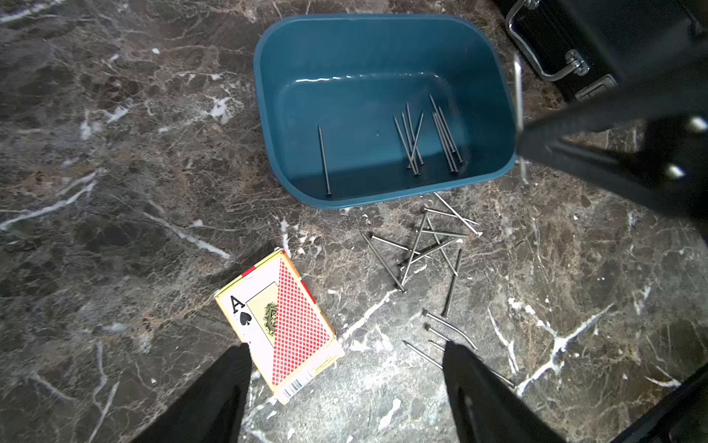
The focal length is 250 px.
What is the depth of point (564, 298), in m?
0.303
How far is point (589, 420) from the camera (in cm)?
28.2
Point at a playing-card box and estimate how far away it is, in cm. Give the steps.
Position in the image: (269, 306)
Edges: (247, 270), (312, 377)
Size in the image = √((312 - 247)² + (377 - 270)²) = 125 px
Real size ≈ 10.4 cm
Depth = focal length × real size / size in the image = 250 × 10.4 / 125 = 20.8 cm
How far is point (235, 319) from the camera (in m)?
0.208
